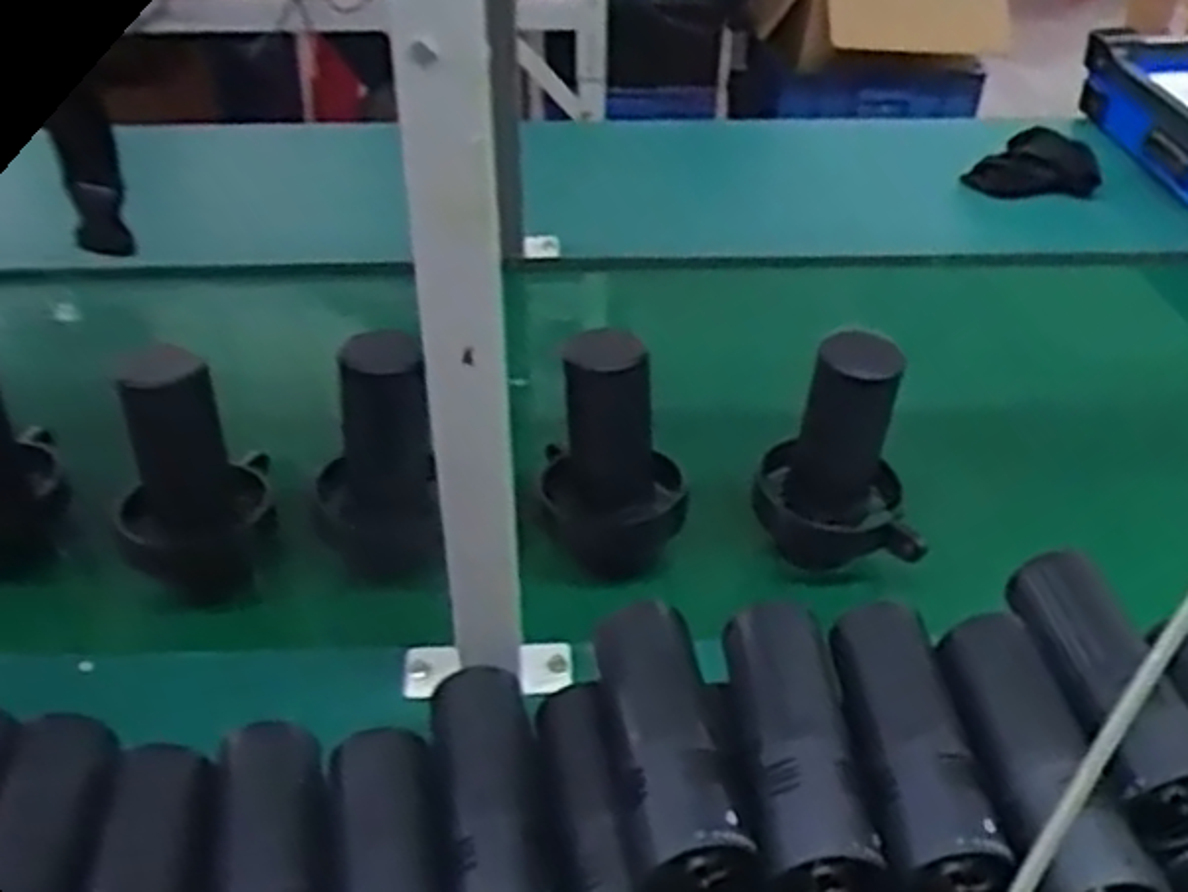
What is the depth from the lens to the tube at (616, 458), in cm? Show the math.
Opposite edges: (569, 338), (636, 575)
Actual size across the line of sight: about 15.8 cm
Size in pixels = sqrt((636 - 569)^2 + (575 - 338)^2) = 246 px
Focal length: about 1220 px
Distance from the camera = focal length * actual size / size in pixels = 1220 * 15.8 / 246 = 78.4 cm
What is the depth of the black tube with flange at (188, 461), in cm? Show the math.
Opposite edges: (193, 353), (193, 600)
Actual size across the line of sight: about 15.9 cm
Size in pixels = 600 - 353 = 247 px
Distance from the camera = focal length * actual size / size in pixels = 1220 * 15.9 / 247 = 78.5 cm
